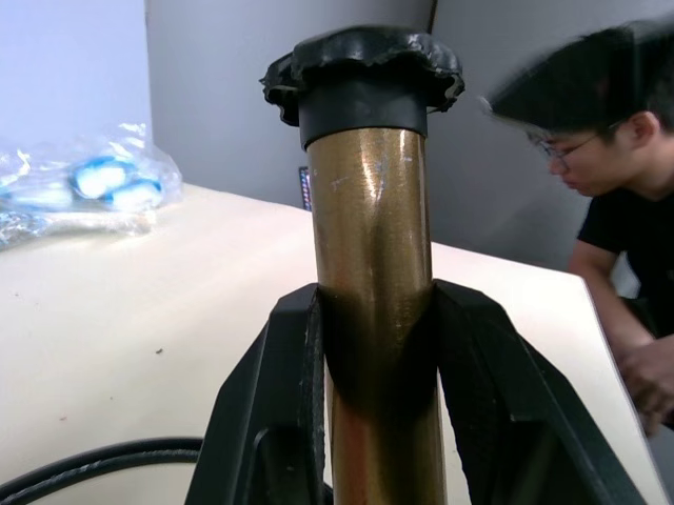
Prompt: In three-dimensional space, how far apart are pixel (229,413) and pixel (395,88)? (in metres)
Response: 0.065

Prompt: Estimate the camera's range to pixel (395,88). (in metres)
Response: 0.080

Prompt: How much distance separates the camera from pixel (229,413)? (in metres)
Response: 0.062

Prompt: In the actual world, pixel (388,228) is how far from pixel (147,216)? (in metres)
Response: 0.538

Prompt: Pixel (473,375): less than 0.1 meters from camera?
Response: Yes

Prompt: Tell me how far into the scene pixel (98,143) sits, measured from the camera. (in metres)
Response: 0.595

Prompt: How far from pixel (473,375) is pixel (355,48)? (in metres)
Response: 0.060

